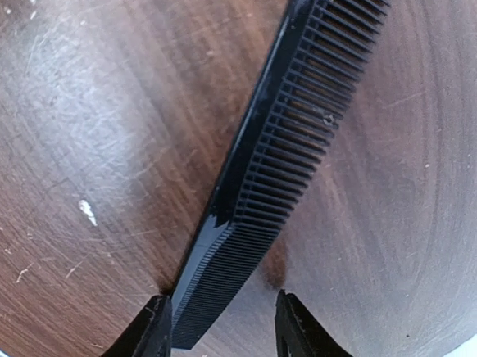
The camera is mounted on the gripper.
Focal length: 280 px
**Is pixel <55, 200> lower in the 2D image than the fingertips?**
no

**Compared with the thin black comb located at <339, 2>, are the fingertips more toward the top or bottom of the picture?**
bottom

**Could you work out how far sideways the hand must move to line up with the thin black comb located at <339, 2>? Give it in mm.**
27 mm to the right

